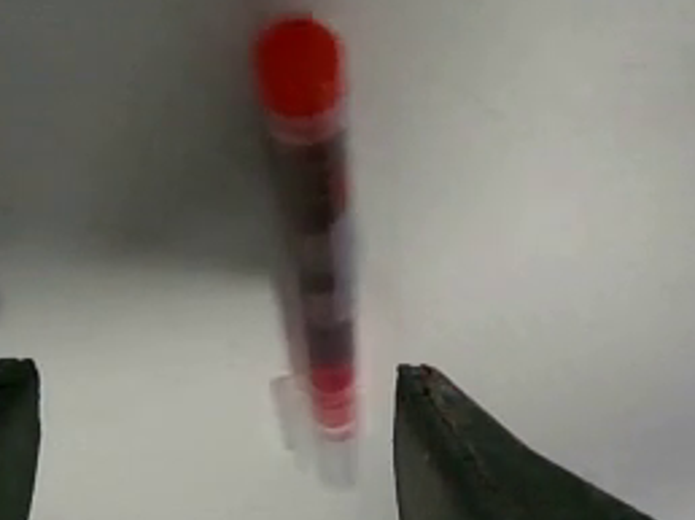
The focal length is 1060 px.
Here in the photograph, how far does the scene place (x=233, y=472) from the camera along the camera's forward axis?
239 mm

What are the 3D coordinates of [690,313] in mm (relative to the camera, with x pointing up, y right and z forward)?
(-10, 65, 209)

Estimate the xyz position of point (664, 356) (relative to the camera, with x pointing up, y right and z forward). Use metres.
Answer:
(-0.020, 0.066, 0.228)

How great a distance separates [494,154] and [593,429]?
0.140 metres

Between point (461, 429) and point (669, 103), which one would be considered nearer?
point (461, 429)

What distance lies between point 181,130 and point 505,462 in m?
0.052

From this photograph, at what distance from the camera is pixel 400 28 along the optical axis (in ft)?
0.381

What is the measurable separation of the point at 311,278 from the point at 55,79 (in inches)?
2.32

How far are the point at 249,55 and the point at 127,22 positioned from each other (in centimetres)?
1.4

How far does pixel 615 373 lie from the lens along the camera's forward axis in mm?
231

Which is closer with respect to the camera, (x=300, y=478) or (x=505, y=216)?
(x=505, y=216)

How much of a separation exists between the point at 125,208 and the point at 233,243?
1.9cm

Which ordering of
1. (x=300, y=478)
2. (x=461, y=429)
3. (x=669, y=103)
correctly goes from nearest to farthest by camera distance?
(x=461, y=429) < (x=669, y=103) < (x=300, y=478)

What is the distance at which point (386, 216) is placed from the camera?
0.152m

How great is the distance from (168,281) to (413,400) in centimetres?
4.4

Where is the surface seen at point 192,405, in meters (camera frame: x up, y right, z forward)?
(-0.028, -0.030, 0.199)

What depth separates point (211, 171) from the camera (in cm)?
13.2

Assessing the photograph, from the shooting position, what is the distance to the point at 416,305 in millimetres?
180

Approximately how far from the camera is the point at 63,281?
0.485 feet

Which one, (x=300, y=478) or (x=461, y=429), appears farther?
(x=300, y=478)

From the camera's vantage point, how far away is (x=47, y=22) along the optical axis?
103 mm

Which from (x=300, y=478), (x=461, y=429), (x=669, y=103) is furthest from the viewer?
(x=300, y=478)

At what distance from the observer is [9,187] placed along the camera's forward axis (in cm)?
12.6
